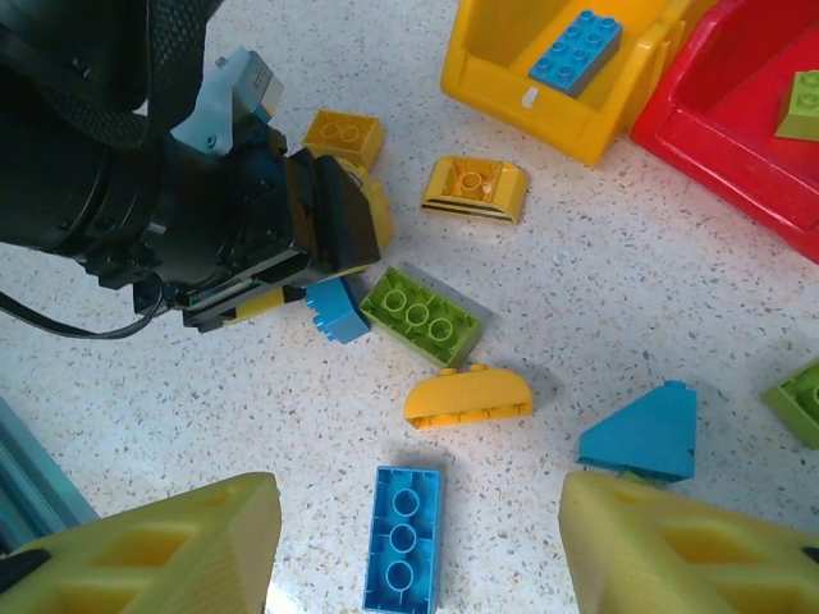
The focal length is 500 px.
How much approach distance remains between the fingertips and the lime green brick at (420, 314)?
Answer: Around 0.188 meters forward.
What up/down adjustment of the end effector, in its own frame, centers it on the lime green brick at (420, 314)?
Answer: In the gripper's frame, the vertical correction needed to align with the lime green brick at (420, 314) is 0.055 meters down.
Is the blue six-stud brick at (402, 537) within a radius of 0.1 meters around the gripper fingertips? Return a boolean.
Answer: False
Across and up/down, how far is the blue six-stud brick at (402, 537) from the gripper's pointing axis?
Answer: Go 0.006 meters to the left and 0.129 meters down.
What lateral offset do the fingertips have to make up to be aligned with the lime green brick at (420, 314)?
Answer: It comes to 0.003 meters to the right.
